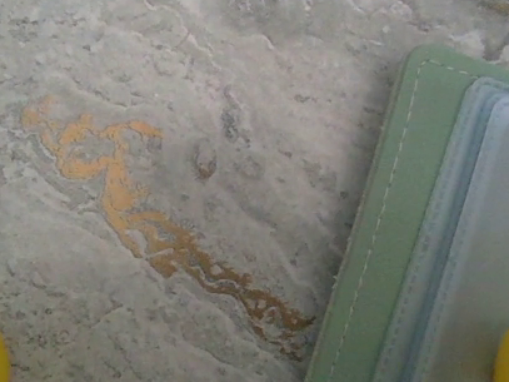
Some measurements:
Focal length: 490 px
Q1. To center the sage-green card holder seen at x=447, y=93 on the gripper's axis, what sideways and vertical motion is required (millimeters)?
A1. Right 38 mm, then up 45 mm.

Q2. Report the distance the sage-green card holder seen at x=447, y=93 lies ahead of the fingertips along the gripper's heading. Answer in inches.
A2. About 0.9 in.

